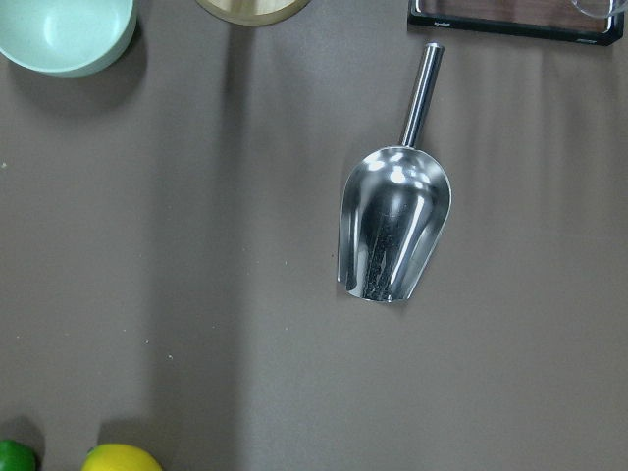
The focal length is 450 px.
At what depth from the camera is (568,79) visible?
0.463 meters

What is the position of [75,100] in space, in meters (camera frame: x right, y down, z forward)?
(-0.236, -0.131, 0.446)

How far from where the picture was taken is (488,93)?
460 mm

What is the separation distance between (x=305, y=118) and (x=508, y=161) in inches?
8.23

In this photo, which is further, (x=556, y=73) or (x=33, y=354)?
(x=556, y=73)

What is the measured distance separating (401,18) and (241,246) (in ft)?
0.926

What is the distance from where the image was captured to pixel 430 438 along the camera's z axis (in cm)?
44.2

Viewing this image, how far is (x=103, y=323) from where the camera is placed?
0.437 meters

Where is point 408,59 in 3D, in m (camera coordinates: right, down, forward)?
(0.094, -0.177, 0.459)

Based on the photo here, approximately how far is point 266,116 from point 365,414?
0.309 metres

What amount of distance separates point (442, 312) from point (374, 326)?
68 millimetres

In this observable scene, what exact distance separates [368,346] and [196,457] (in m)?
0.196

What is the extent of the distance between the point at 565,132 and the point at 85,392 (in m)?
0.539

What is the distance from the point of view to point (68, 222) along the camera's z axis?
0.441 meters

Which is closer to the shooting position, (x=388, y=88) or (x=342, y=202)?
(x=342, y=202)

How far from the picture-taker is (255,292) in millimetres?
443

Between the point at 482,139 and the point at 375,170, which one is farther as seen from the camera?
the point at 482,139

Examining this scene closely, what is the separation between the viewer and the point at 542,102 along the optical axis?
0.461 meters

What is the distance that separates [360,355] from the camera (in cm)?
44.4

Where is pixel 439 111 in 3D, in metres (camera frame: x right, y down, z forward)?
(0.125, -0.124, 0.458)

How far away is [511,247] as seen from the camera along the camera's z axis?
1.487ft
